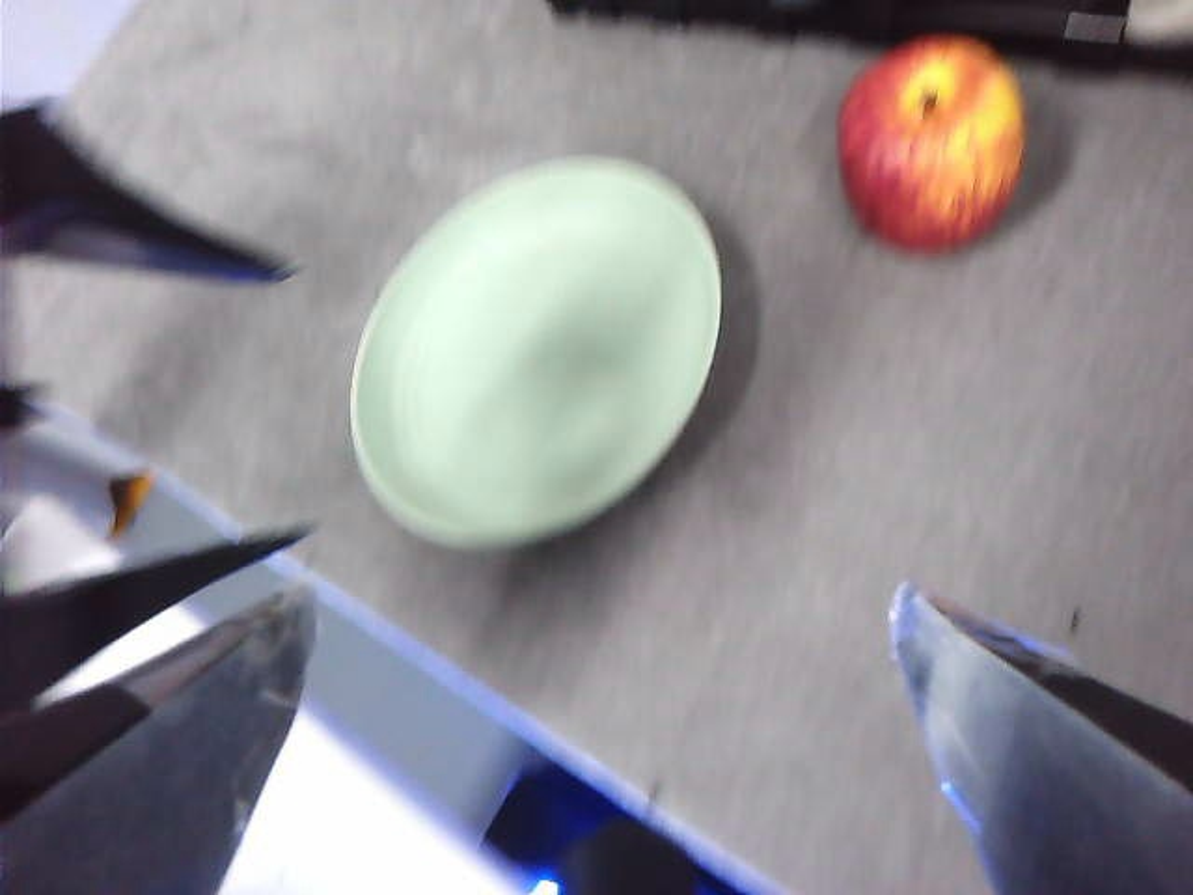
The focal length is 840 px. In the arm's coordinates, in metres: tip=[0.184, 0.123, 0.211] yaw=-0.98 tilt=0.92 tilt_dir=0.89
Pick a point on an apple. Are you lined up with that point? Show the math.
Apple: pixel (931, 138)
Where the gripper would land if it went straight down: (809, 771)
Offset right in the picture ≈ 0.078 m
Offset up in the picture ≈ 0.206 m
Picture right, in the arm's axes = (cos(yaw), sin(yaw)) = (cos(-0.98), sin(-0.98)) = (0.557, -0.830)
Picture up, in the arm's axes = (-sin(yaw), cos(yaw)) = (0.830, 0.557)
Move = offset right · picture right + offset up · picture up = 0.078 · (0.557, -0.830) + 0.206 · (0.830, 0.557) = (0.214, 0.050) m
Goal = tip + move = (0.184, 0.123) + (0.214, 0.050) = (0.398, 0.173) m
Distance to move = √(0.214² + 0.050²) = 0.220 m
Lined up (within 0.02 m)? 0.220 ≥ 0.02, so no
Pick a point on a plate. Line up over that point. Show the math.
Plate: pixel (539, 347)
Where the gripper would land if it went straight down: (809, 771)
Offset right in the picture ≈ -0.115 m
Offset up in the picture ≈ 0.208 m
Picture right, in the arm's axes = (cos(yaw), sin(yaw)) = (cos(-0.98), sin(-0.98)) = (0.557, -0.830)
Picture up, in the arm's axes = (-sin(yaw), cos(yaw)) = (0.830, 0.557)
Move = offset right · picture right + offset up · picture up = -0.115 · (0.557, -0.830) + 0.208 · (0.830, 0.557) = (0.109, 0.211) m
Goal = tip + move = (0.184, 0.123) + (0.109, 0.211) = (0.293, 0.334) m
Distance to move = √(0.109² + 0.211²) = 0.237 m
Lined up already (within 0.02 m)? 0.237 ≥ 0.02, so no
